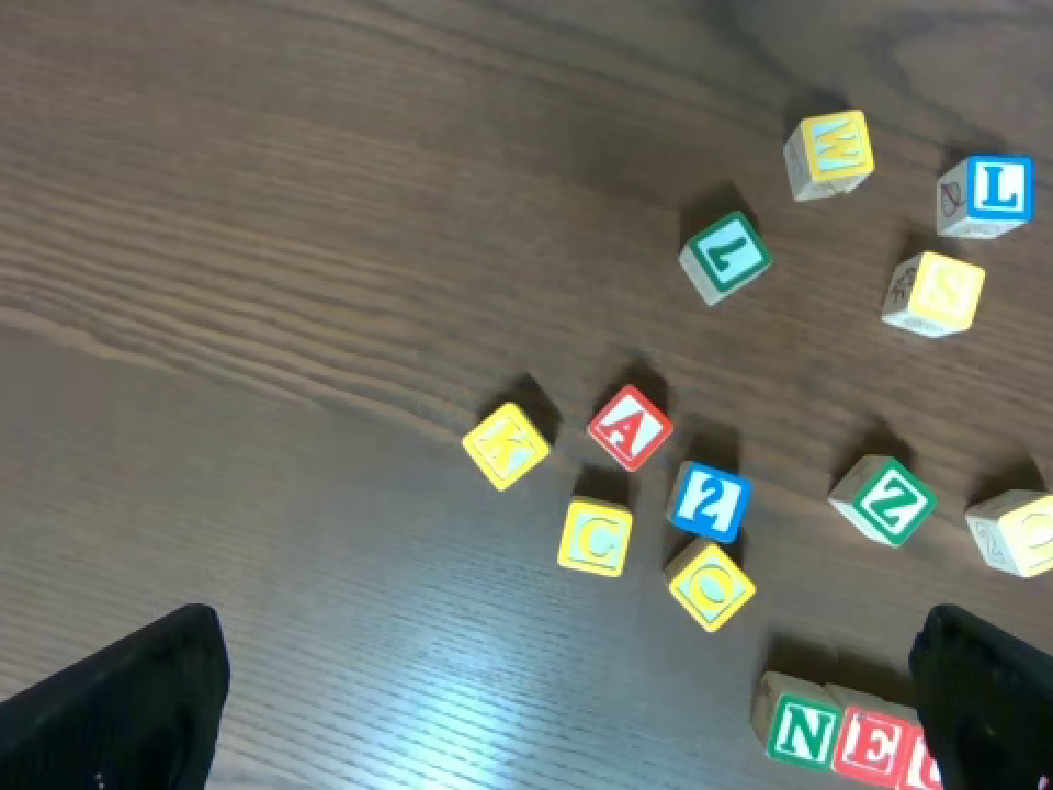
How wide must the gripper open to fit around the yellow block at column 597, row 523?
around 29 mm

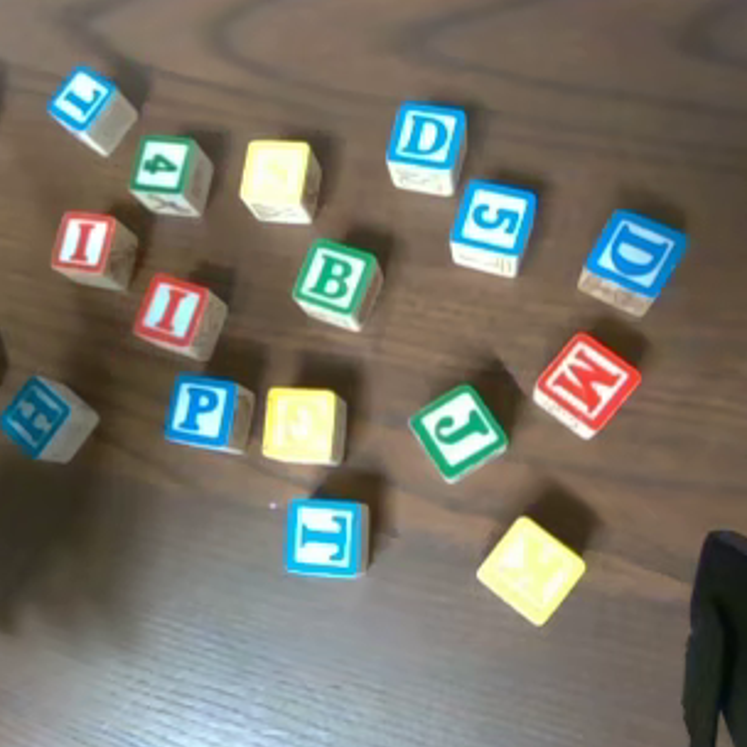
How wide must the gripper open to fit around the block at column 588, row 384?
around 30 mm

